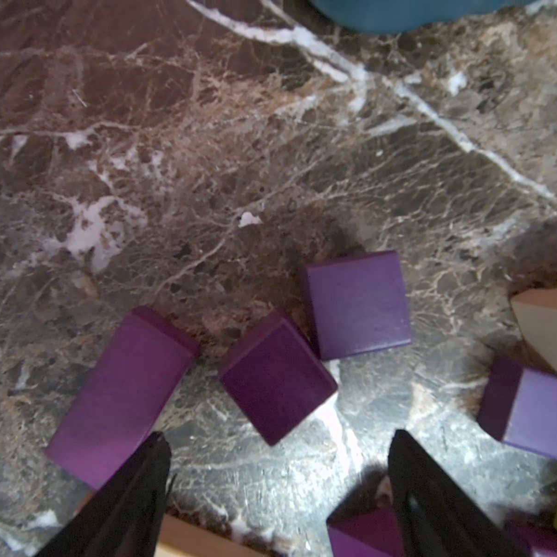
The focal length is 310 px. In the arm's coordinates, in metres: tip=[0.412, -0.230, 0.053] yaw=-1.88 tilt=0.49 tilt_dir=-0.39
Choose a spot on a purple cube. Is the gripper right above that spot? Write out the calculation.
Purple cube: at (150, 352)
Spot straight below the gripper: (276, 438)
Offset right in the image ≈ -0.046 m
Offset up in the image ≈ 0.023 m
Image right, in the arm's axes = (cos(yaw), sin(yaw)) = (cos(-1.88), sin(-1.88)) = (-0.304, -0.953)
Image up, in the arm's axes = (-sin(yaw), cos(yaw)) = (0.953, -0.304)
Move = offset right × image right + offset up × image up = -0.046 × (-0.304, -0.953) + 0.023 × (0.953, -0.304) = (0.036, 0.037) m
Goal = tip + move = (0.412, -0.230) + (0.036, 0.037) = (0.448, -0.193) m
Distance to move = √(0.036² + 0.037²) = 0.052 m
Lined up (within 0.02 m)? 0.052 ≥ 0.02, so no
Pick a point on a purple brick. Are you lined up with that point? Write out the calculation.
Purple brick: at (354, 288)
Spot straight below the gripper: (276, 438)
Offset right in the image ≈ 0.024 m
Offset up in the image ≈ 0.046 m
Image right, in the arm's axes = (cos(yaw), sin(yaw)) = (cos(-1.88), sin(-1.88)) = (-0.304, -0.953)
Image up, in the arm's axes = (-sin(yaw), cos(yaw)) = (0.953, -0.304)
Move = offset right × image right + offset up × image up = 0.024 × (-0.304, -0.953) + 0.046 × (0.953, -0.304) = (0.037, -0.037) m
Goal = tip + move = (0.412, -0.230) + (0.037, -0.037) = (0.449, -0.267) m
Distance to move = √(0.037² + (-0.037)²) = 0.052 m
Lined up (within 0.02 m)? 0.052 ≥ 0.02, so no
